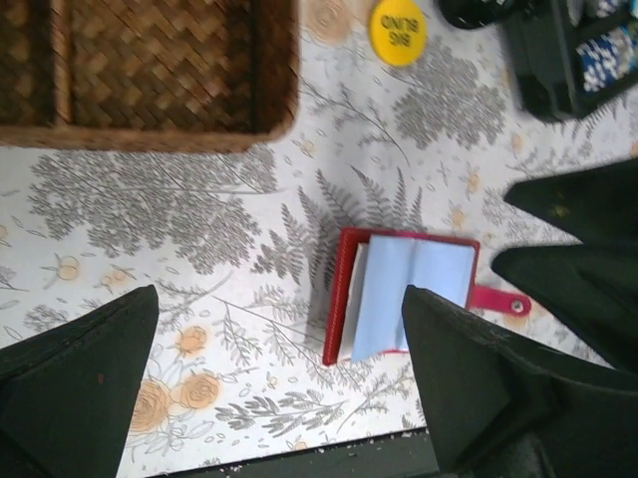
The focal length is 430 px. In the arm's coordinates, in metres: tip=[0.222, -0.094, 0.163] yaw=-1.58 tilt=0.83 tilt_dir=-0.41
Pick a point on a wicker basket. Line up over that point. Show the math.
Wicker basket: pixel (132, 75)
Going straight down, the gripper lands at: (194, 244)
Offset right in the picture: about -0.037 m
Offset up in the picture: about 0.106 m
Picture right, in the arm's axes = (cos(yaw), sin(yaw)) = (cos(-1.58), sin(-1.58)) = (-0.009, -1.000)
Picture up, in the arm's axes = (-sin(yaw), cos(yaw)) = (1.000, -0.009)
Move = offset right * picture right + offset up * picture up = -0.037 * (-0.009, -1.000) + 0.106 * (1.000, -0.009) = (0.106, 0.036) m
New position = tip + move = (0.222, -0.094) + (0.106, 0.036) = (0.328, -0.058) m
Distance to move = sqrt(0.106^2 + 0.036^2) = 0.112 m
Lined up before moving (within 0.02 m)? 0.112 >= 0.02, so no
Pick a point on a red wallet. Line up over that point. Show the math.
Red wallet: pixel (489, 299)
Going straight down, the gripper lands at: (194, 244)
Offset right in the picture: about 0.270 m
Offset up in the picture: about -0.065 m
Picture right, in the arm's axes = (cos(yaw), sin(yaw)) = (cos(-1.58), sin(-1.58)) = (-0.009, -1.000)
Picture up, in the arm's axes = (-sin(yaw), cos(yaw)) = (1.000, -0.009)
Move = offset right * picture right + offset up * picture up = 0.270 * (-0.009, -1.000) + (-0.065) * (1.000, -0.009) = (-0.067, -0.269) m
New position = tip + move = (0.222, -0.094) + (-0.067, -0.269) = (0.155, -0.363) m
Distance to move = sqrt((-0.067)^2 + (-0.269)^2) = 0.277 m
Lined up before moving (within 0.02 m)? 0.277 >= 0.02, so no
